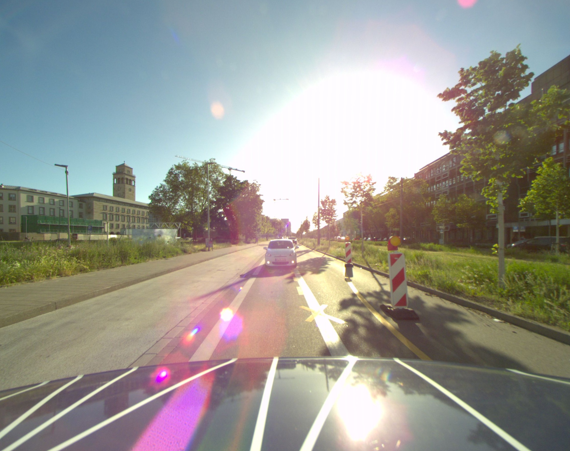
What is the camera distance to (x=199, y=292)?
7100mm

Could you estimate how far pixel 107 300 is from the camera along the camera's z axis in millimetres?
5906

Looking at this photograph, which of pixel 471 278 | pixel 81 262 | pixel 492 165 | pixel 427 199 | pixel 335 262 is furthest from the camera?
pixel 427 199

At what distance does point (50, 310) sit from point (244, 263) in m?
10.8

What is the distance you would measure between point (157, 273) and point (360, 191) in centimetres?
1214

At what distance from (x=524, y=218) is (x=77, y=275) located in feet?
160

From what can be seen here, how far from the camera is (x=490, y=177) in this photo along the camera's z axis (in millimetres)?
5966

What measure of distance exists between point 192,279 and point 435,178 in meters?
66.1

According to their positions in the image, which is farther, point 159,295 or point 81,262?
point 81,262

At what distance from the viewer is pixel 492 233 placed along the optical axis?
142 feet

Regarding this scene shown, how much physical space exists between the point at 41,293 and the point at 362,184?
15194 millimetres

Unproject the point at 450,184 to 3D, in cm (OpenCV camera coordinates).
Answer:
(3639, -897, 5382)

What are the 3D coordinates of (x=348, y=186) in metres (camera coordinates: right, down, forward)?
(4.06, -2.47, 15.48)

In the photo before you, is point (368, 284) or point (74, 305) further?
point (368, 284)

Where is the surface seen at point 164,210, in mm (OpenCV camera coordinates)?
(-29557, -3545, 56653)

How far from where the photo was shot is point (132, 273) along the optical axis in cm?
915

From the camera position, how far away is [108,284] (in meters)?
7.13

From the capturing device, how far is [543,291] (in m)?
5.51

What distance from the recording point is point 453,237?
53319 mm

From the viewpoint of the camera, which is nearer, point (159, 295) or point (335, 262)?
point (159, 295)

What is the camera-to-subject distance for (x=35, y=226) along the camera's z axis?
70208mm

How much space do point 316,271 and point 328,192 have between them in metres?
16.4

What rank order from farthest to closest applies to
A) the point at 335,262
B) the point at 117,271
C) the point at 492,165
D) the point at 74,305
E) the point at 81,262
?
the point at 335,262
the point at 117,271
the point at 81,262
the point at 492,165
the point at 74,305
